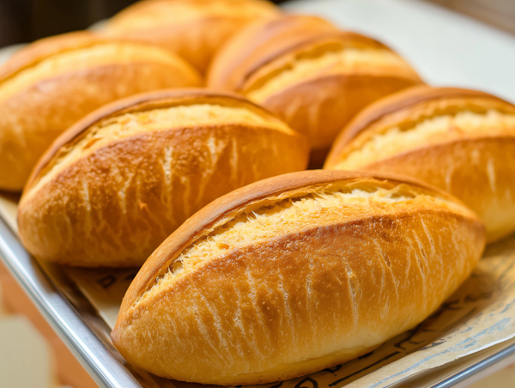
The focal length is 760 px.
### Distance, point (x=397, y=239) to the bread roll near (x=294, y=276)? Measure in cm. Roughly is fine.
5

### Not the pixel distance, the real one: how far is point (x=208, y=194) from point (x=181, y=107)? Measure in cm. Roughly is fine.
4

### What's the range from the camera to point (x=37, y=93)? Measure in cm. Roughly is fine.
39

### What distance is the bread roll near (x=294, y=276) from the camera at? Measure in cm. Roughly is fine.
28

### Of point (x=397, y=239) and point (x=181, y=107), which one is farther from the camera?
point (x=181, y=107)

